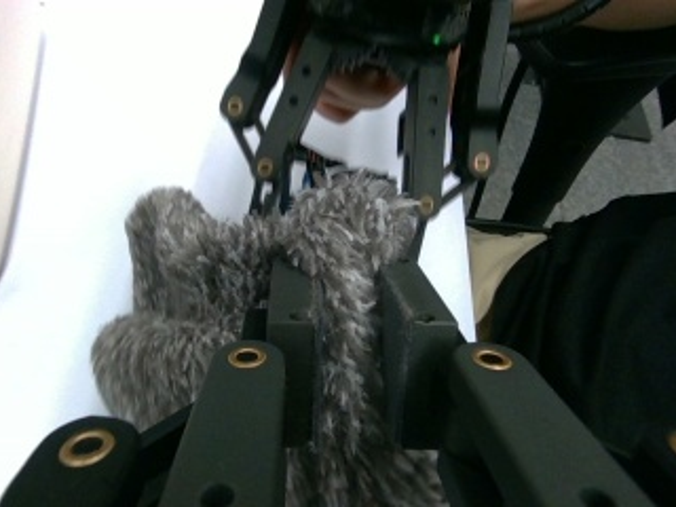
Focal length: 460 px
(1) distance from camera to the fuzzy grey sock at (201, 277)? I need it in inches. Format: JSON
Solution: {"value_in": 4.6}
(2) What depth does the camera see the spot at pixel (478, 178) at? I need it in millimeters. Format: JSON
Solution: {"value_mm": 154}
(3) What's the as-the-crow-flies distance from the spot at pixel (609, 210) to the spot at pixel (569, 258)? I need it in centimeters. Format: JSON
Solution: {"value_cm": 9.2}
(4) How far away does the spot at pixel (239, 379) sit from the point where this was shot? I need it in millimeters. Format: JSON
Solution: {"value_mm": 64}
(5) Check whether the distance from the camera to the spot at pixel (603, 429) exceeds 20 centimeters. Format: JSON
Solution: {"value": true}
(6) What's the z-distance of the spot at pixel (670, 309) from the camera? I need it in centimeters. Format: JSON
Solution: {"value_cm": 33.3}
